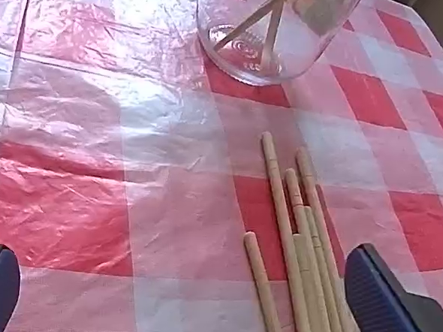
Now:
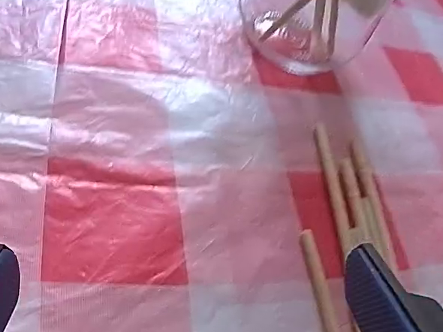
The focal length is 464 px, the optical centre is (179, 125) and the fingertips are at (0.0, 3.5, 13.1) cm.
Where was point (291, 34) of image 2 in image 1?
[244, 46]
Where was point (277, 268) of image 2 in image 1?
[220, 267]
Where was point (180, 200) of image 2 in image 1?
[128, 193]
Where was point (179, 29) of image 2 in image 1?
[136, 31]
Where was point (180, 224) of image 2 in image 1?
[127, 217]
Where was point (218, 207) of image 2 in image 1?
[164, 203]
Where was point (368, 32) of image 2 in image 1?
[319, 50]
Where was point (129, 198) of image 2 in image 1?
[77, 187]
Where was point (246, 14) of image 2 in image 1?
[202, 23]
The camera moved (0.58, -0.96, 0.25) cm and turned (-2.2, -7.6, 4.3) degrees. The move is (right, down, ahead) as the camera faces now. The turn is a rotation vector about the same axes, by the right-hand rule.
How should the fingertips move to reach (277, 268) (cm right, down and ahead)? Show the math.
Match in image 1: (220, 267)
Lens distortion: too large to triangulate
Depth by eye ≈ 18.3 cm
Right of the camera ≈ 4.1 cm
Down from the camera ≈ 5.9 cm
From the fingertips = (right, down, depth) - fingertips = (4.1, 5.9, 18.3) - (0.0, 3.5, 13.1) = (4.1, 2.4, 5.2) cm
Would the fingertips close on that exact spot? no
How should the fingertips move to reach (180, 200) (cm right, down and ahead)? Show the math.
Match in image 1: (128, 193)
Lens distortion: small
With the camera's turn undone = (128, 193) rotated by (2.2, 7.6, -4.3) degrees = (194, 176)
Parallax in y = 176 - 200 = -24 px
Pixels from centre = 176 - 125 = 51 px
Depth = (focal length × move down - pixels from centre × move ahead) / parallax = (464 × (-0.96) - 51 × 0.25) / (-24) = (-445.44 - 12.75) / (-24) = -458.19 / (-24) = 19.1 cm
Right of the camera = (x - centre x) × depth / focal length = (180 - 179) × 19.1 / 464 = 0.0 cm
Down from the camera = (y - centre y) × depth / focal length = (200 - 125) × 19.1 / 464 = 3.1 cm
From the fingertips = (right, down, depth) - fingertips = (0.0, 3.1, 19.1) - (0.0, 3.5, 13.1) = (0.0, -0.4, 6.0) cm
Would the fingertips close on that exact spot? no
